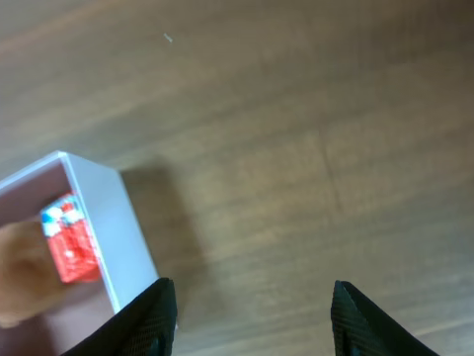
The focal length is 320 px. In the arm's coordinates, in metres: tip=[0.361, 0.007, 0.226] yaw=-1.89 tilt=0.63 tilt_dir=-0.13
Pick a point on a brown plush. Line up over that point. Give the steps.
Brown plush: at (13, 286)
Spot straight below the gripper: (286, 254)
Gap right in the picture ≈ -0.250 m
Gap up in the picture ≈ -0.029 m
Picture right, in the arm's axes = (cos(yaw), sin(yaw)) = (cos(-1.89), sin(-1.89)) = (-0.314, -0.949)
Picture up, in the arm's axes = (-sin(yaw), cos(yaw)) = (0.949, -0.314)
Move = gap right × picture right + gap up × picture up = -0.250 × (-0.314, -0.949) + (-0.029) × (0.949, -0.314) = (0.051, 0.246) m
Goal = tip + move = (0.361, 0.007) + (0.051, 0.246) = (0.412, 0.253) m
Distance to move = √(0.051² + 0.246²) = 0.251 m
Lined up before the move (within 0.02 m)? 0.251 ≥ 0.02, so no
